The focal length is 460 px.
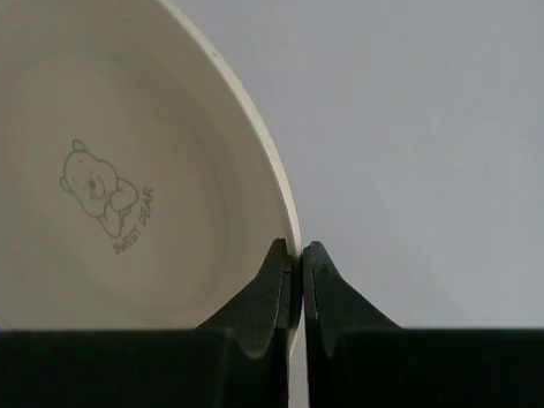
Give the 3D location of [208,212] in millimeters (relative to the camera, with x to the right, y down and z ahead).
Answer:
(-23, 3, 167)

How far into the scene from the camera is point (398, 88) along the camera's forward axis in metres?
0.485

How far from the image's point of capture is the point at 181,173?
6.46 inches

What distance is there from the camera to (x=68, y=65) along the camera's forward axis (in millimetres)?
162

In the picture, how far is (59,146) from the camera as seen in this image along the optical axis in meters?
0.179

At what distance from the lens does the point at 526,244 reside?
51.5 centimetres

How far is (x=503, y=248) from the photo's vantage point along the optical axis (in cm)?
52.4

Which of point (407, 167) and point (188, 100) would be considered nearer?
point (188, 100)

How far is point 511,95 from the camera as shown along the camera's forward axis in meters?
0.457

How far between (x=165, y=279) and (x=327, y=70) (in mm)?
373

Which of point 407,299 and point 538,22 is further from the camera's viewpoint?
point 407,299

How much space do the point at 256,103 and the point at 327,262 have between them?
0.430m

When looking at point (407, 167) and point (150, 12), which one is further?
point (407, 167)

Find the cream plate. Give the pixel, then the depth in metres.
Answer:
(103, 135), 0.170 metres

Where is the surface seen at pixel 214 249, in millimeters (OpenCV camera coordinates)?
(-21, 17, 172)

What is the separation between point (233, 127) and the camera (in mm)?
138

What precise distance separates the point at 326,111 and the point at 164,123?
1.248ft

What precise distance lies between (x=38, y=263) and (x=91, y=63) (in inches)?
3.75
